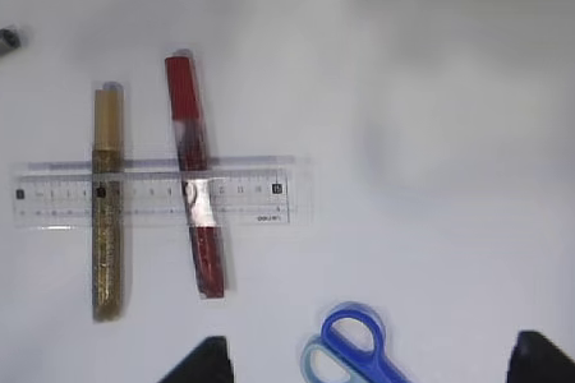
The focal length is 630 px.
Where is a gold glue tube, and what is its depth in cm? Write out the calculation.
Location: (106, 160)
Endpoints: (106, 319), (108, 83)
Size in the image = sqrt((108 - 106)^2 + (319 - 83)^2) = 236 px
Actual size ≈ 13.3 cm
Depth = focal length * actual size / size in the image = 630 * 13.3 / 236 = 35.5 cm
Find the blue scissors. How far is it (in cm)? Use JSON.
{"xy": [376, 378], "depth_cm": 33.2}
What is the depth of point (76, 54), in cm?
35.3
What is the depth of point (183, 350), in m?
0.36
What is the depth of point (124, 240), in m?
0.36
